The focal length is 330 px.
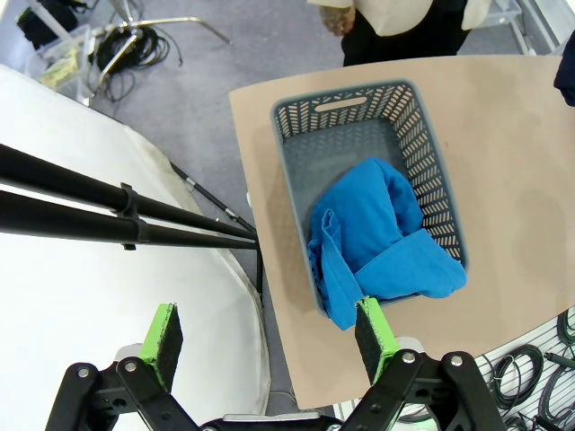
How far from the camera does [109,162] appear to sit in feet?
3.443

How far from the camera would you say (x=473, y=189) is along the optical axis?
1.775 ft

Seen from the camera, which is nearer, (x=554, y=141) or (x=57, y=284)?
(x=57, y=284)

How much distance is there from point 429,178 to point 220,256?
1.068 metres

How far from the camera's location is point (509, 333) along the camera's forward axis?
20.08 inches

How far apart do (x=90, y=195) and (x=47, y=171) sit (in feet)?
0.198

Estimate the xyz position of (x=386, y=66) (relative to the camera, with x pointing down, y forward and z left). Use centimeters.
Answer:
(-29.5, 57.0, -19.4)

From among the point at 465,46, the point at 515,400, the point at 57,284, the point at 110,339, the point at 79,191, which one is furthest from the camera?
the point at 465,46

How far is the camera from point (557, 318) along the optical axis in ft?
2.110

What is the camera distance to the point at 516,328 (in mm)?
510

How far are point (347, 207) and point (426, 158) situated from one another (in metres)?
0.147

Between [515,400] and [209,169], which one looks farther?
[209,169]

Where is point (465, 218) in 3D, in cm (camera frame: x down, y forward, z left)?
(0.1, 53.6, -32.7)

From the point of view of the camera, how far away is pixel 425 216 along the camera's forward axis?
1.672ft

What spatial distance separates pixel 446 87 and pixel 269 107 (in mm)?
358

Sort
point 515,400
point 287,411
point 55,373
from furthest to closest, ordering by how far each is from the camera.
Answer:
1. point 287,411
2. point 515,400
3. point 55,373

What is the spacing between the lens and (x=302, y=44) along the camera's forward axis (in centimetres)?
152.7

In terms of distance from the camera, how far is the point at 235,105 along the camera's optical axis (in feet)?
1.878

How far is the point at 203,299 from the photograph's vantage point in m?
0.936

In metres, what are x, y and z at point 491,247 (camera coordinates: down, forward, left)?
(0.055, 0.529, -0.385)

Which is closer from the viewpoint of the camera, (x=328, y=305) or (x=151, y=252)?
(x=328, y=305)

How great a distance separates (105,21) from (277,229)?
2055 mm

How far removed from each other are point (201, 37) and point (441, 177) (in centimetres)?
162.2
